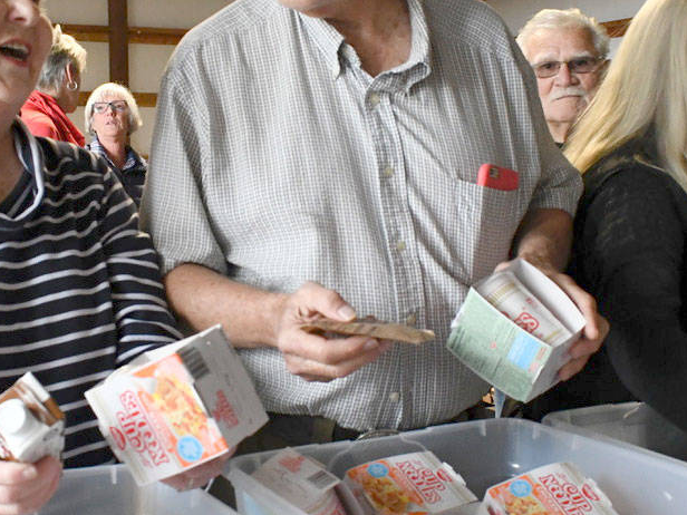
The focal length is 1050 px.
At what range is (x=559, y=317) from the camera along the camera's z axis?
127cm

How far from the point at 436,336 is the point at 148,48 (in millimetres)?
9217

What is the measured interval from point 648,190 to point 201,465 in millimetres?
823

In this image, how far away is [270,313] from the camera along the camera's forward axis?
1270mm

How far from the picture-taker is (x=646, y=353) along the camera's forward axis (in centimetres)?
143

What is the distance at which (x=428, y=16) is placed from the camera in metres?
1.57

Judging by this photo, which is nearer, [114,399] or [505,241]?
[114,399]

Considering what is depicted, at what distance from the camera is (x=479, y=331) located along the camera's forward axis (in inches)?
48.1

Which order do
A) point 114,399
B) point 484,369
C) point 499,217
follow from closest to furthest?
point 114,399, point 484,369, point 499,217

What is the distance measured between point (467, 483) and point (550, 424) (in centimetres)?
14

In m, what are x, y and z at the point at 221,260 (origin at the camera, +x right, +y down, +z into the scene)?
(-0.17, 0.00, 1.42)

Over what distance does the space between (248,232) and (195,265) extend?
0.27 ft

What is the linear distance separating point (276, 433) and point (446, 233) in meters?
0.37

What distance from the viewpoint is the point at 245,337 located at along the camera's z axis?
133 cm

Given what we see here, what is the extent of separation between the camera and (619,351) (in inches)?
57.9

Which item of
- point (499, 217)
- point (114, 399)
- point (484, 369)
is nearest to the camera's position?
point (114, 399)

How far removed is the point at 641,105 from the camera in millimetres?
1661

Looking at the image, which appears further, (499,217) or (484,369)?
(499,217)

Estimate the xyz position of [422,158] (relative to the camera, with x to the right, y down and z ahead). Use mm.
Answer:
(108, -136, 1454)

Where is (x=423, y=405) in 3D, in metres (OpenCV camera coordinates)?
(0.11, 0.20, 1.45)

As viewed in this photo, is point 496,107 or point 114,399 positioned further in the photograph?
point 496,107

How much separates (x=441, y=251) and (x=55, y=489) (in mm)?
644

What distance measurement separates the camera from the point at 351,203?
54.8 inches
